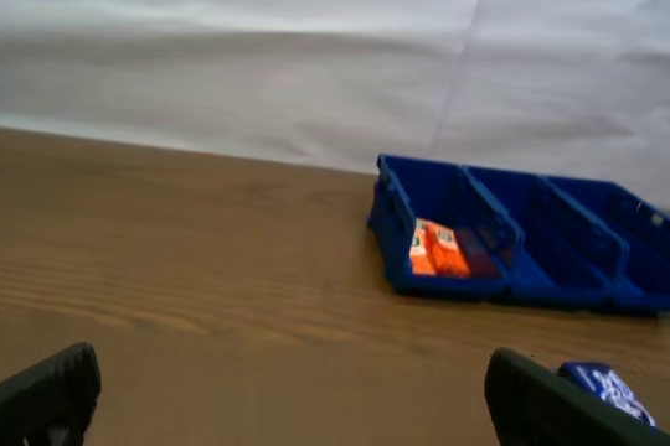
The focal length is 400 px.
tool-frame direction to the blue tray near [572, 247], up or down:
Down.
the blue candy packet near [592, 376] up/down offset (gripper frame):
Down by 0.158 m.
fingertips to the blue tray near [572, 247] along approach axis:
0.303 m.
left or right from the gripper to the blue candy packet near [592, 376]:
Right.
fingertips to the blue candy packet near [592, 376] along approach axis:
0.157 m.
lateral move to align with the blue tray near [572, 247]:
Right by 0.277 m.
